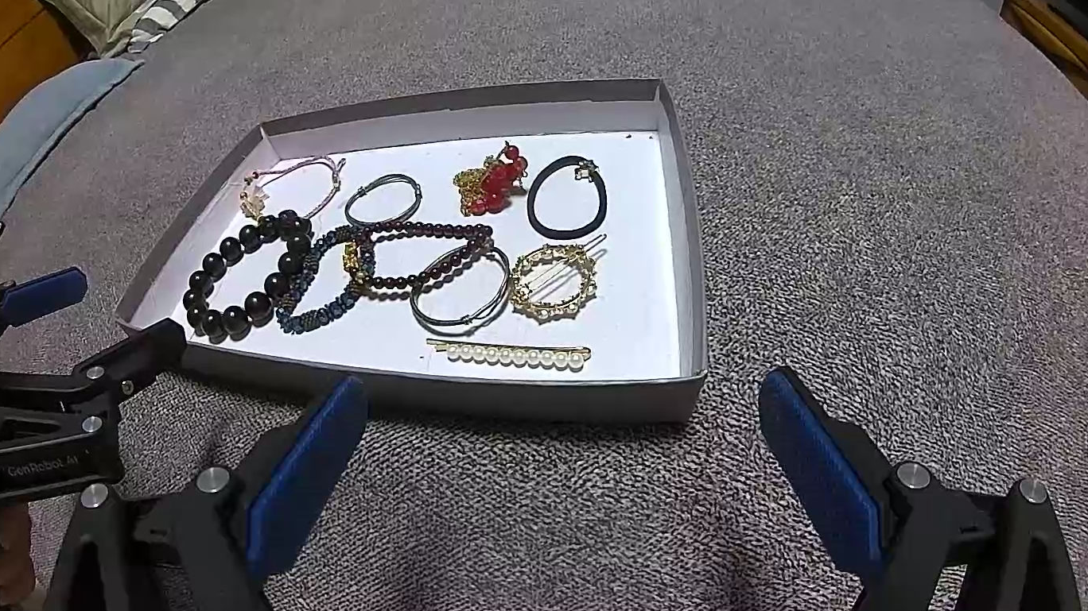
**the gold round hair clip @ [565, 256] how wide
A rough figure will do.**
4 centimetres

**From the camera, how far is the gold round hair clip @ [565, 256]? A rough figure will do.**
23 centimetres

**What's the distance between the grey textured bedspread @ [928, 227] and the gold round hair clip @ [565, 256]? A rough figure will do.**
20 centimetres

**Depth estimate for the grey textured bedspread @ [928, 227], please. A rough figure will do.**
21 centimetres

